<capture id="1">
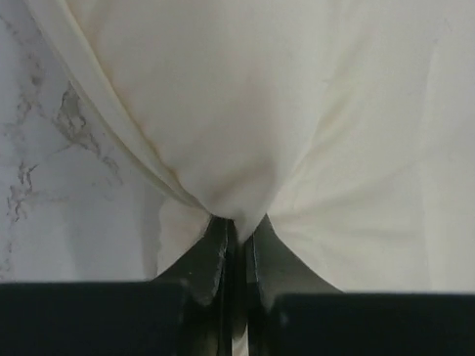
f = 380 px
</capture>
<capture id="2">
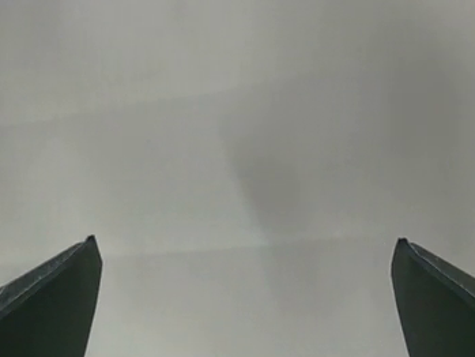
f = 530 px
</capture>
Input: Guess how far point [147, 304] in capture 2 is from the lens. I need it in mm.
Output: 224 millimetres
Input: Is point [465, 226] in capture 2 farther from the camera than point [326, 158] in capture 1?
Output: no
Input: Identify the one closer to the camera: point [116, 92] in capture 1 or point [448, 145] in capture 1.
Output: point [116, 92] in capture 1
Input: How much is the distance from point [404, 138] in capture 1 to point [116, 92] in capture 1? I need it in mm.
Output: 234 millimetres
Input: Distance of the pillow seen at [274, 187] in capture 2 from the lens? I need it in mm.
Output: 212 millimetres
